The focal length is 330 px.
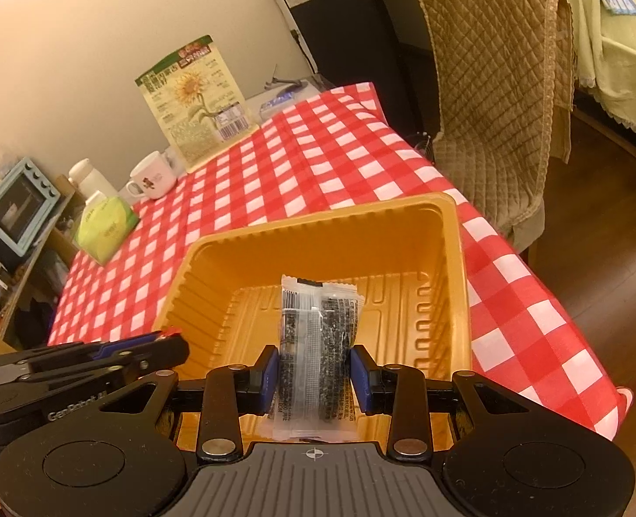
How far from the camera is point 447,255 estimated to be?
0.682 feet

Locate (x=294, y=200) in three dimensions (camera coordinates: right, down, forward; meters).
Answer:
(-0.031, -0.079, 0.436)

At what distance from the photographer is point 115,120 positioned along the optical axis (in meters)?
1.123

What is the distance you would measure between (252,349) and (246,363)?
15mm

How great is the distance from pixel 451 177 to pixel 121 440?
910 mm

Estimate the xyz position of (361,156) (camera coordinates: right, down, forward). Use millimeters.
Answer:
(62, -145, 446)

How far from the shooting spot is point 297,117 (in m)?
0.617

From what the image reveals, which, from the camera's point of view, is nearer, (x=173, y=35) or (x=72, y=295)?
(x=72, y=295)

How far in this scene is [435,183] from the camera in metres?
0.354

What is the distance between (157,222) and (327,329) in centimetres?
55.9

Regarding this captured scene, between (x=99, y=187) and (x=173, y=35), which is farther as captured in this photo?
(x=173, y=35)

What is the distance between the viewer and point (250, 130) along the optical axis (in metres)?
0.661

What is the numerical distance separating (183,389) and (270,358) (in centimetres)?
4.0

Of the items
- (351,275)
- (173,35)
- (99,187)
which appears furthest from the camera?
(173,35)

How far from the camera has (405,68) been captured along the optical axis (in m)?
0.954

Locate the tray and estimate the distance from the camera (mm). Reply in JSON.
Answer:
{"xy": [328, 230], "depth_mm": 285}

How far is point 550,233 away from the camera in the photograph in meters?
1.033

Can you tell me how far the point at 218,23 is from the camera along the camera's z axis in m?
0.981
